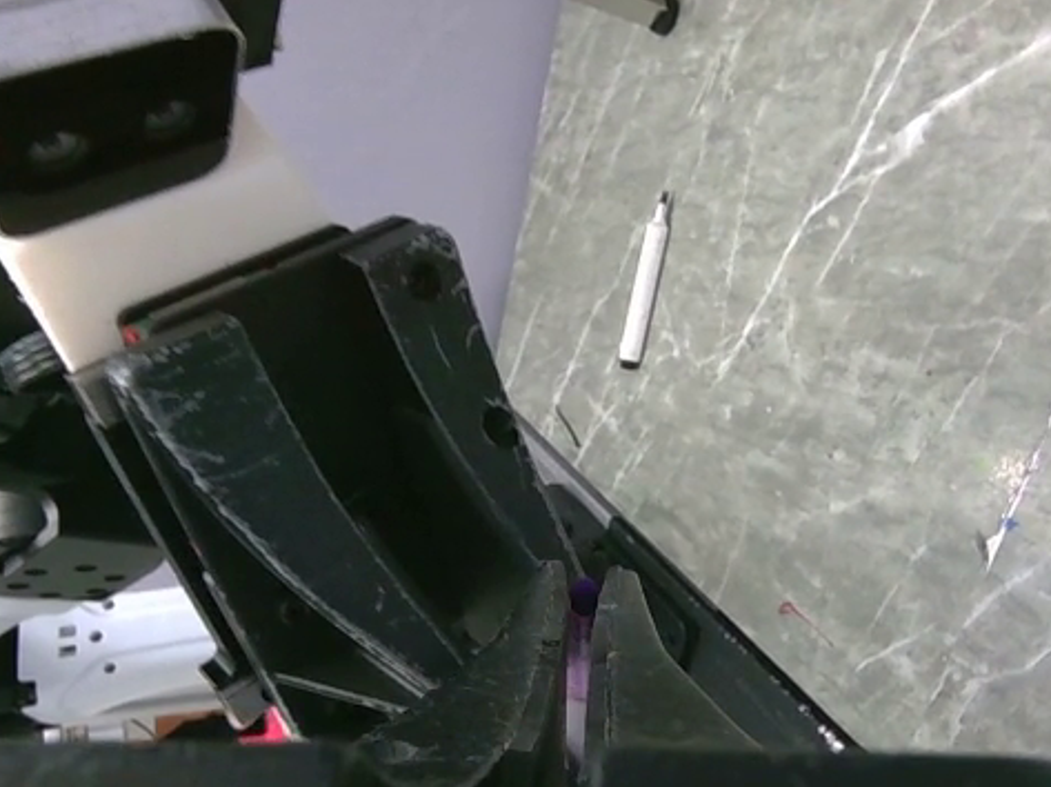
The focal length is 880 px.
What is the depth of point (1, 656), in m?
0.437
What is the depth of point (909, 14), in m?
0.380
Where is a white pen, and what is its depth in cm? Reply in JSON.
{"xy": [658, 230], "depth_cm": 53.9}
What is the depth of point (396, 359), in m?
0.165
